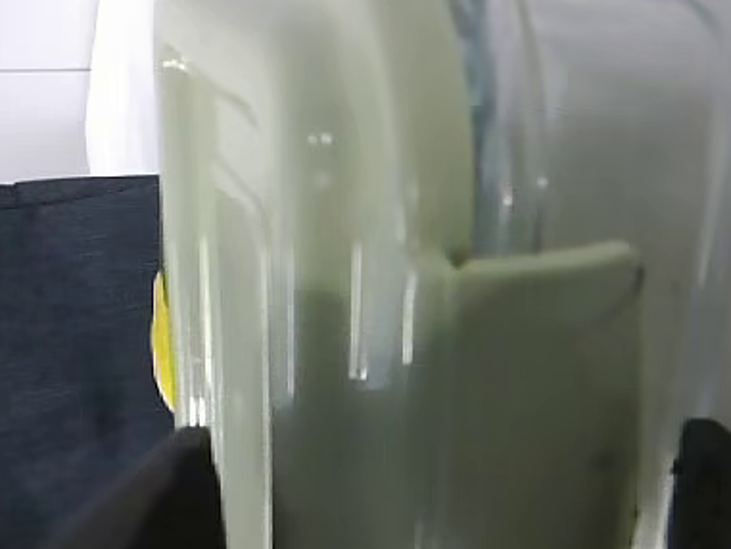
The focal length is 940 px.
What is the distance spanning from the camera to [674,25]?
4.89 inches

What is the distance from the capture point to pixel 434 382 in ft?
0.28

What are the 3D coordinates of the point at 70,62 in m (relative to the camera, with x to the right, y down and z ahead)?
(-0.254, -0.184, 0.850)

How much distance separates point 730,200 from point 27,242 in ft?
1.23

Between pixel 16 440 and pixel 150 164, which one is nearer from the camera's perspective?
pixel 16 440

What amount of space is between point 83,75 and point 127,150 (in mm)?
223

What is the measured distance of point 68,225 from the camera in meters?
0.44

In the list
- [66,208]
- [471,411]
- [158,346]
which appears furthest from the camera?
[66,208]

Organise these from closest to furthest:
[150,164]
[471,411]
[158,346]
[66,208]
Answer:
[471,411] < [158,346] < [66,208] < [150,164]

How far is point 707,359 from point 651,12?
0.05m

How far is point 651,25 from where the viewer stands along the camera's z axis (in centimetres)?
12.8

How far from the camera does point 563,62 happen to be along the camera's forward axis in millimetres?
145

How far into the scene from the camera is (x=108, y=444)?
42.2cm

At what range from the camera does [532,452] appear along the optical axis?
90 millimetres

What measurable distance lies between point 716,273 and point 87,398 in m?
0.35

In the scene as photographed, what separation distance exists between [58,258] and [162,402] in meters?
0.08

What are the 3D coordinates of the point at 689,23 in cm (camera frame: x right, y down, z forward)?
(4.3, -3.3, 12.2)

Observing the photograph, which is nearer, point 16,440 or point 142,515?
point 142,515

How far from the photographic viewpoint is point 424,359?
0.08 meters

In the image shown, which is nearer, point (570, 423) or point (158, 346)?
point (570, 423)

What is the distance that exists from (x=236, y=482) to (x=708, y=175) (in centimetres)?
8.0

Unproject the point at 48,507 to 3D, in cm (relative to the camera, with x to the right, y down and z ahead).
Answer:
(-13.4, 9.9, 41.6)

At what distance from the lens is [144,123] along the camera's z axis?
0.59 meters
